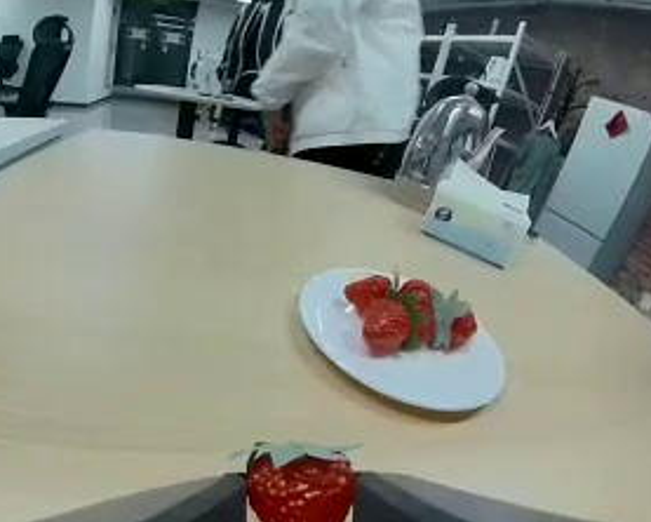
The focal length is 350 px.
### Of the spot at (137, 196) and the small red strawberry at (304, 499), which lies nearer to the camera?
the small red strawberry at (304, 499)

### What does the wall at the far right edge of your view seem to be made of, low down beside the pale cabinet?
Brick

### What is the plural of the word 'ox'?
Oxen

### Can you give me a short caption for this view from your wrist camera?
Gripping a strawberry near a plate

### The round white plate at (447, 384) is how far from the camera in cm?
about 20.2 centimetres

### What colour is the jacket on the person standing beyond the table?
White

